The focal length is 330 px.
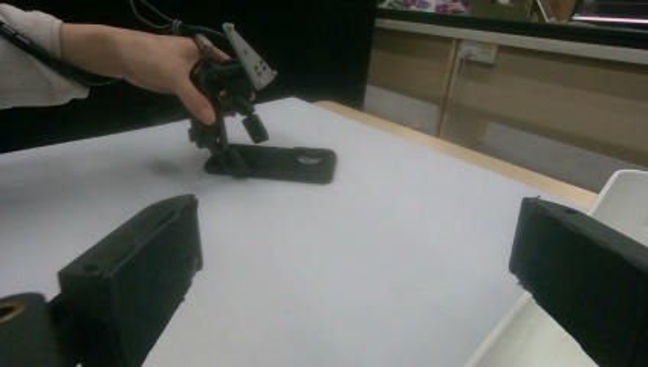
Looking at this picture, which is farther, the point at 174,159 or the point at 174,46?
the point at 174,159

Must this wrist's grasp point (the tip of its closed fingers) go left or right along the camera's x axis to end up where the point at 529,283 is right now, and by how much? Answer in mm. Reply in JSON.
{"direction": "right", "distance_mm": 44}

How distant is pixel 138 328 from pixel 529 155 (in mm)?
2278

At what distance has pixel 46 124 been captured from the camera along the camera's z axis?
0.609m

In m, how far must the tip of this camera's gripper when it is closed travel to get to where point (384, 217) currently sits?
0.243

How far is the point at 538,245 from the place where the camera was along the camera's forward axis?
81mm

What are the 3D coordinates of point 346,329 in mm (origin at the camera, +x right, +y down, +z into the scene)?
(15, 102, 231)

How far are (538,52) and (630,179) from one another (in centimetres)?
143.2

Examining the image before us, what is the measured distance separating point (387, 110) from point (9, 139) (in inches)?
80.31

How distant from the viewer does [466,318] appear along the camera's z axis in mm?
241

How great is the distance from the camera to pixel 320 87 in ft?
5.537

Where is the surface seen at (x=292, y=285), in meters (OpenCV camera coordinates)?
(-0.025, 0.081, 0.264)

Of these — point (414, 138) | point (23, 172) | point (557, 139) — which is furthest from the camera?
point (557, 139)

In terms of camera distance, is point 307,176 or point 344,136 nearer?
point 307,176

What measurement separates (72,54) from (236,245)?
257 millimetres

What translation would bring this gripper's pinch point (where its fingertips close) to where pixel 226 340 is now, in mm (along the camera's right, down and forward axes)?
(-74, 98, 108)

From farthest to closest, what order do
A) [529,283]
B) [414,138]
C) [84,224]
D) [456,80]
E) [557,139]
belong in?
[456,80] > [557,139] > [414,138] > [84,224] > [529,283]

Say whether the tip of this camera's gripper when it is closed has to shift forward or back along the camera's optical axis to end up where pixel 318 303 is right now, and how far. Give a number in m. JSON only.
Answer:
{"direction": "forward", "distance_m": 0.137}

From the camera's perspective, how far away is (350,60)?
4.994ft

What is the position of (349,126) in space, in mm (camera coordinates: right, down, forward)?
(43, -99, 576)

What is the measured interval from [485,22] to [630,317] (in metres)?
1.217

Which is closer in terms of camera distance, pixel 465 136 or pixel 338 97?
pixel 338 97

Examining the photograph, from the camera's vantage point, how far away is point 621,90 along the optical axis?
1252 millimetres

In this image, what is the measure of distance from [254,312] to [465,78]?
1704 millimetres

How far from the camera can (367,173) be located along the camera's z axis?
1.412ft

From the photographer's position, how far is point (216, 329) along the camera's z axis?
22.7cm

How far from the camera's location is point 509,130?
1.965 metres
